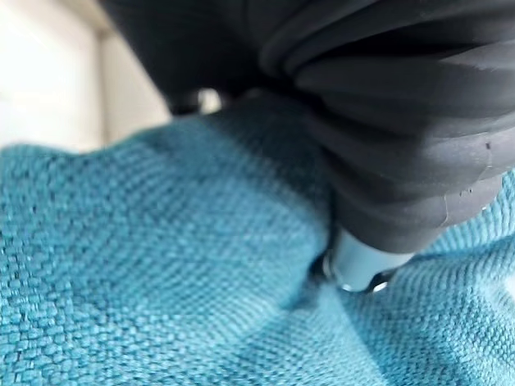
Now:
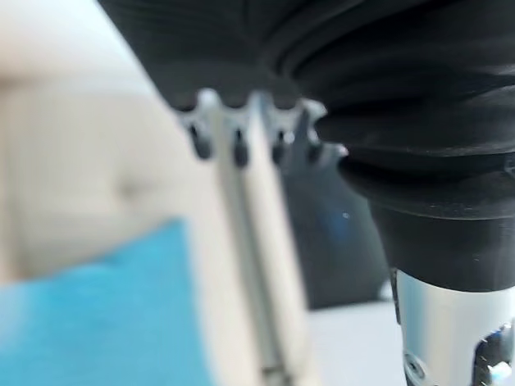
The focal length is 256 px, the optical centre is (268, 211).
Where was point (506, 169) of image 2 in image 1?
moved
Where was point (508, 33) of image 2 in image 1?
on the gripper
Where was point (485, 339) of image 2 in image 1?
on the gripper
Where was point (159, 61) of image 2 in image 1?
on the gripper
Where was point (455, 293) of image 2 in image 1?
moved
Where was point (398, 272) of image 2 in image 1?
on the gripper
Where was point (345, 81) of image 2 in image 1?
on the gripper
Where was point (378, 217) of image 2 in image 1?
on the gripper
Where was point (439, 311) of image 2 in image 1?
moved
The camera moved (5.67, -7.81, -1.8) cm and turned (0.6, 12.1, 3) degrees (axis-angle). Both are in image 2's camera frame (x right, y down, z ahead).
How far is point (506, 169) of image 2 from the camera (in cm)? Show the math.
In image 1: it moved, so can't triangulate
Depth ~ 6.5 cm
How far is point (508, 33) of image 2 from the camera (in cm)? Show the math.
In image 1: it moves with the camera, so can't triangulate
Depth ~ 4.5 cm
